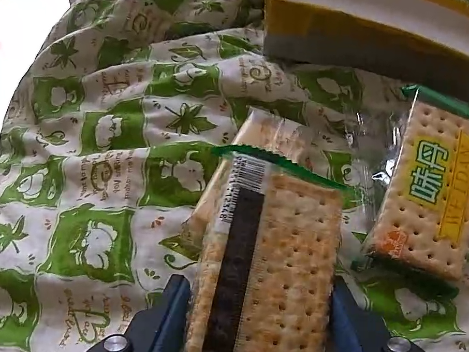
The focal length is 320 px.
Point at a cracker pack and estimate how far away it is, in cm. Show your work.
Position in the image: (261, 287)
Edges: (195, 279), (330, 296)
Apparent size = sqrt((330 - 195)**2 + (296 - 279)**2) = 136 px
Actual size ~ 4.7 cm
Depth = focal length * actual size / apparent size = 320 * 4.7 / 136 = 11.1 cm
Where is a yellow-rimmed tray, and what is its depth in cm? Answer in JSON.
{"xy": [364, 34], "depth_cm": 17.0}
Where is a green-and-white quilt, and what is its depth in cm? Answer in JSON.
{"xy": [79, 204], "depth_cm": 14.0}
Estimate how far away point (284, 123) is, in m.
0.167
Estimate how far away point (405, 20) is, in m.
0.270
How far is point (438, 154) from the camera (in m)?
0.133
